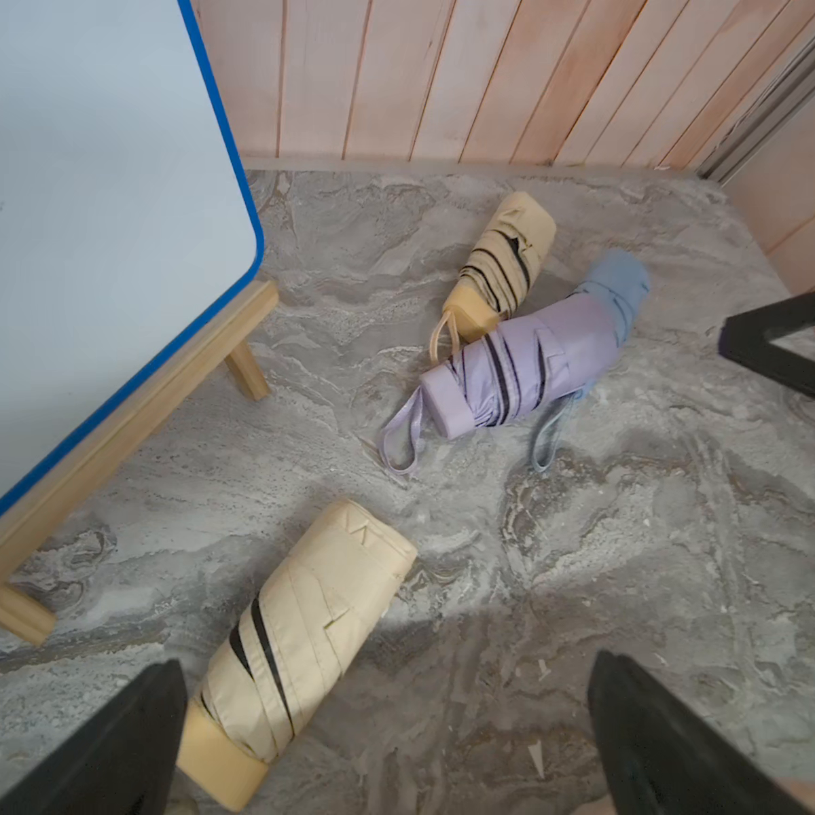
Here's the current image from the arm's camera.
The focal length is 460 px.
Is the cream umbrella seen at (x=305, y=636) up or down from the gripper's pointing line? Down
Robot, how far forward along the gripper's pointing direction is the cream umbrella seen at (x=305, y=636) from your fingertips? About 10.9 cm
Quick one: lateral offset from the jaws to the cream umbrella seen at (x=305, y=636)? 4.4 cm left
